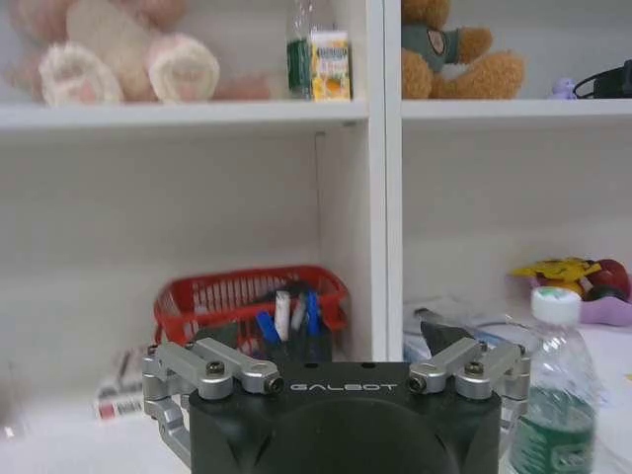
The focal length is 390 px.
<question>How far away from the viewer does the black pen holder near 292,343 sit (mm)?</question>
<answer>402 mm.</answer>
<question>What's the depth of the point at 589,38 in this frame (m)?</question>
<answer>I'd say 0.716 m.</answer>
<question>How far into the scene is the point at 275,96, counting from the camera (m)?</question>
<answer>It's 0.535 m away.</answer>
